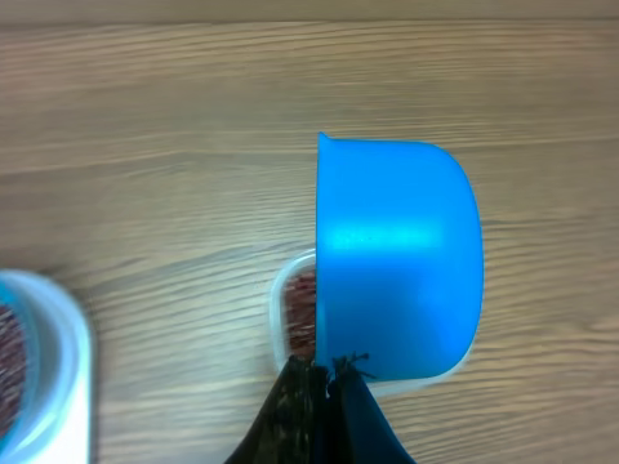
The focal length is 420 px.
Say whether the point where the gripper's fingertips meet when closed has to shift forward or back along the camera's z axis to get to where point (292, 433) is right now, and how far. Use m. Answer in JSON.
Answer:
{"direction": "back", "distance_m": 0.034}

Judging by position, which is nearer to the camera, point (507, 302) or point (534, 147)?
point (507, 302)

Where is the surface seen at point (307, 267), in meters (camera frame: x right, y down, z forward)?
(-0.001, 0.029, 0.345)

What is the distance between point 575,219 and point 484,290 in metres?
0.140

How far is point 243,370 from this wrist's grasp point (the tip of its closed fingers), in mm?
302

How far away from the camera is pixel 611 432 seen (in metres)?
0.390

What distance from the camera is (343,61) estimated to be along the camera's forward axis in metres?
0.465

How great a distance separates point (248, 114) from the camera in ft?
1.436

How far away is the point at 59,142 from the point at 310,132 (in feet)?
0.796

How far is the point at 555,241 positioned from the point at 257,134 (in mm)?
336

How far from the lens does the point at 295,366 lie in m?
0.085

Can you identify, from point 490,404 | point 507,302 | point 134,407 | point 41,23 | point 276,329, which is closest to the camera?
point 276,329

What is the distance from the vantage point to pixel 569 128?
0.472m

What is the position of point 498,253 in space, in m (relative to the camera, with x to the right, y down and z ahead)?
(0.197, 0.022, 0.425)

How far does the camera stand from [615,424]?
392 millimetres

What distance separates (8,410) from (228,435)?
6.43 inches

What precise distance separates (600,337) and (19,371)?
52.1cm

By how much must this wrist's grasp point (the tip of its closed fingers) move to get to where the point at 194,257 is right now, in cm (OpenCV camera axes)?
(-11.2, -1.1, 30.2)

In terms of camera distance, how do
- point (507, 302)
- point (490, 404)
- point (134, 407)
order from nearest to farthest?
point (134, 407)
point (490, 404)
point (507, 302)

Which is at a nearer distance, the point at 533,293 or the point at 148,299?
the point at 148,299

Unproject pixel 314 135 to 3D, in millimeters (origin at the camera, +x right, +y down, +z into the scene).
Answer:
(5, -101, 439)

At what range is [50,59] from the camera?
1.418 feet

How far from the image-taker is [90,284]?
383 millimetres

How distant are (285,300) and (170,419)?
14.2cm

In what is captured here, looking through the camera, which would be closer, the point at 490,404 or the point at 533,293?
the point at 490,404

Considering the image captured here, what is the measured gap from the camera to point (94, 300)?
380mm

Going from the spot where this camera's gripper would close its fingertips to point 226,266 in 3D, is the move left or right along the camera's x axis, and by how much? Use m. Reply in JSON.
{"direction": "left", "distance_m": 0.082}
